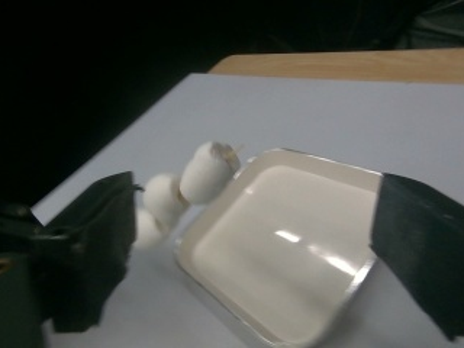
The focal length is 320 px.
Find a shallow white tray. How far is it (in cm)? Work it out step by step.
Location: (276, 253)
Edges: (231, 311), (356, 168)
Size in the image = sqrt((356 - 231)^2 + (311 - 168)^2) = 190 px
Actual size: about 15.0 cm
Distance from the camera = focal length * actual size / size in the image = 320 * 15.0 / 190 = 25.3 cm
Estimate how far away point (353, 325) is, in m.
0.195
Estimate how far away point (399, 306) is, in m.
0.191
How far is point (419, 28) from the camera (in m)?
1.603
